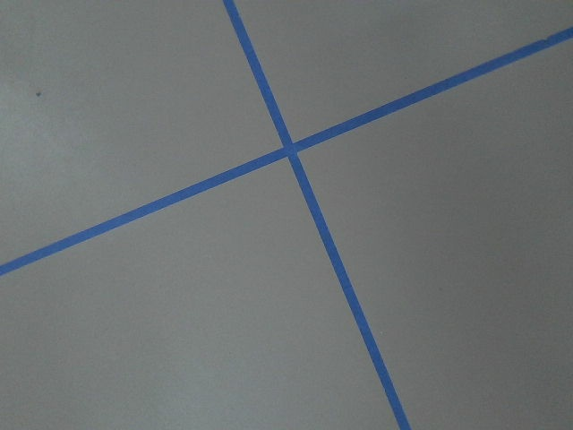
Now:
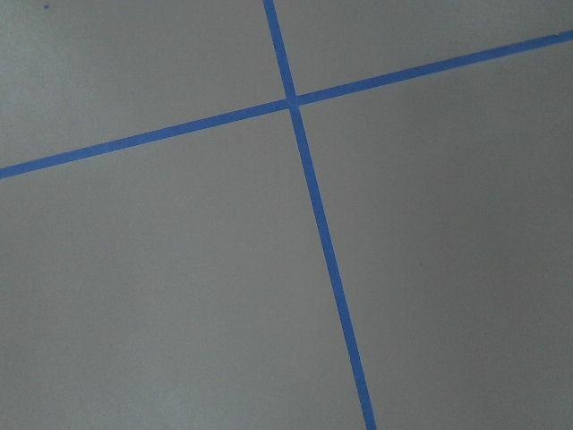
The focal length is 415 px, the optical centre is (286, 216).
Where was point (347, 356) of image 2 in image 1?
[382, 391]
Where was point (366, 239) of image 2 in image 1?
[383, 273]
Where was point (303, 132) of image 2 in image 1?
[305, 177]
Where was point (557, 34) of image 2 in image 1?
[547, 38]
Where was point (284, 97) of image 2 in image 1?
[281, 146]
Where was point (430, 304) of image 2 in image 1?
[456, 328]
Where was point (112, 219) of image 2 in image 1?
[134, 290]
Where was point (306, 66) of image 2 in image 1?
[298, 112]
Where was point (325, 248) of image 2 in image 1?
[344, 288]
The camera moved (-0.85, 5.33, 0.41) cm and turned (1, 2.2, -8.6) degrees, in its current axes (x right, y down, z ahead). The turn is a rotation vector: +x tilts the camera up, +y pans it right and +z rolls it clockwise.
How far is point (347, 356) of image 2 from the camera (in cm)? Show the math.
In image 1: (382, 391)
Lens distortion: small
With the camera's turn undone = (382, 391) rotated by (-1, -2.2, 8.6) degrees = (338, 410)
Disparity in y = 410 - 356 = 54 px
Pixels from centre = 410 - 216 = 194 px
Depth = (focal length * move down - pixels from centre * move ahead) / disparity = (415 * 5.33 - 194 * 0.41) / 54 = (2211.95 - 79.54) / 54 = 2132.41 / 54 = 39.5 cm
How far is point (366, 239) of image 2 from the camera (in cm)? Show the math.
In image 1: (383, 273)
Lens distortion: small
With the camera's turn undone = (383, 273) rotated by (-1, -2.2, 8.6) degrees = (357, 293)
Disparity in y = 293 - 239 = 54 px
Pixels from centre = 293 - 216 = 77 px
Depth = (focal length * move down - pixels from centre * move ahead) / disparity = (415 * 5.33 - 77 * 0.41) / 54 = (2211.95 - 31.57) / 54 = 2180.38 / 54 = 40.4 cm
